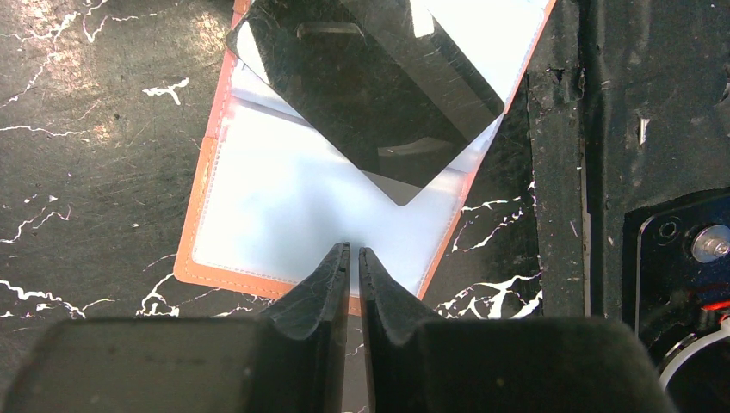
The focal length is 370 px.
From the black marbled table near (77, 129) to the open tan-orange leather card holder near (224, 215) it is 5.8 cm.
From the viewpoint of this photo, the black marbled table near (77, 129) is 13.1 cm away.
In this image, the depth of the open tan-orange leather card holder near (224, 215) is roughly 14.6 cm.
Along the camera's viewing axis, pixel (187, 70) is 12.9 cm out.
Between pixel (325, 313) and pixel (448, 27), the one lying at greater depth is pixel (448, 27).
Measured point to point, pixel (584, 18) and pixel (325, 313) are 15.5 cm apart.
